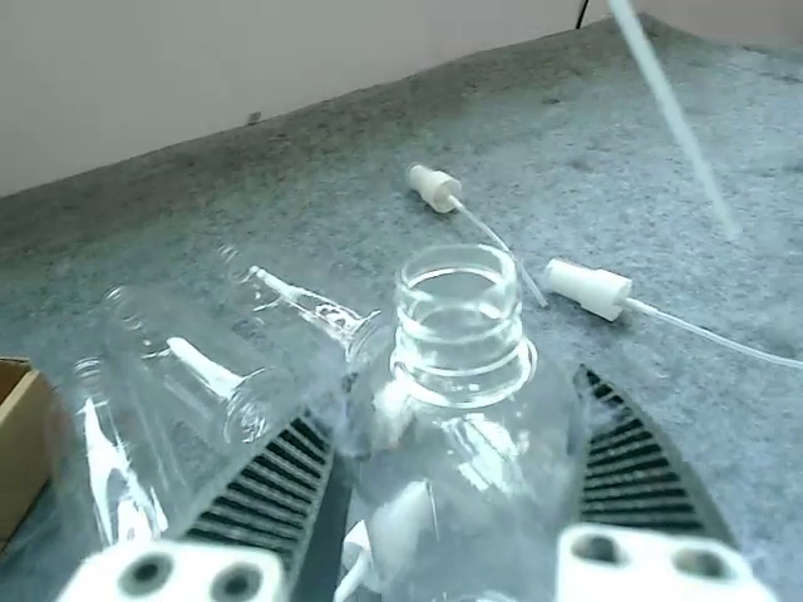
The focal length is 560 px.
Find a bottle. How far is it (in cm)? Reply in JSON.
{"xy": [478, 419], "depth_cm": 11.3}
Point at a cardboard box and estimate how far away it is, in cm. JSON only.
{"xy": [26, 394], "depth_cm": 22.9}
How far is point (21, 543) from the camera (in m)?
0.21
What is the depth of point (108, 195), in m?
0.42
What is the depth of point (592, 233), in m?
0.39
